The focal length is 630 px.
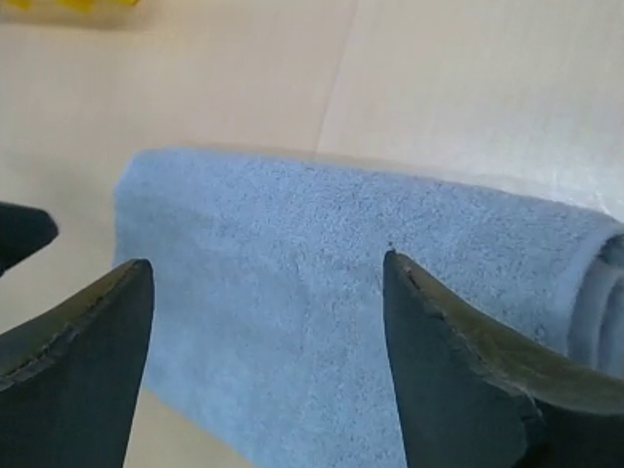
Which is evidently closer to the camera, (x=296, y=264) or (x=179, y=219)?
(x=296, y=264)

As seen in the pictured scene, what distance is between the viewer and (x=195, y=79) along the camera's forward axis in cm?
35.9

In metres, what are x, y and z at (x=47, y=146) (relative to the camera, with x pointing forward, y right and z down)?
(0.485, -0.209, -0.069)

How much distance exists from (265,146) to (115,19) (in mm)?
208

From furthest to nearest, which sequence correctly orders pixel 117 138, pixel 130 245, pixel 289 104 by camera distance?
pixel 117 138, pixel 130 245, pixel 289 104

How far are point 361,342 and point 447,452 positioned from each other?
0.14 meters

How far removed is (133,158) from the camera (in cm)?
35.4

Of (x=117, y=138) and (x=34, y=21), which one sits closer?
(x=117, y=138)

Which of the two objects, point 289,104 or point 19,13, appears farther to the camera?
point 19,13

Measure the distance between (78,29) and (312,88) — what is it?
279mm

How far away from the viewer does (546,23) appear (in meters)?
0.22

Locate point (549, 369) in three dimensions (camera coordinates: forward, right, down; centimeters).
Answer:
(8.4, 3.1, 1.8)

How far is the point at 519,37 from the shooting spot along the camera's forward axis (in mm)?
223

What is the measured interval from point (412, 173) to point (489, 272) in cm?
6.6

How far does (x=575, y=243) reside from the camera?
17.7cm

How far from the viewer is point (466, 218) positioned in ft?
0.68

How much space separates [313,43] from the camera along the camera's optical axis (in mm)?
295

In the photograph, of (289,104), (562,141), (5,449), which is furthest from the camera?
(289,104)

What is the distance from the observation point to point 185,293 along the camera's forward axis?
0.31 meters

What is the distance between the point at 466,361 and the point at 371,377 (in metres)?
0.14

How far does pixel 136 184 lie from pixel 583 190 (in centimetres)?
23.4

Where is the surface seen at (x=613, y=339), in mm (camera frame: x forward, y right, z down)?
(180, 84, 29)

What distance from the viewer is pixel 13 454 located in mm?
76
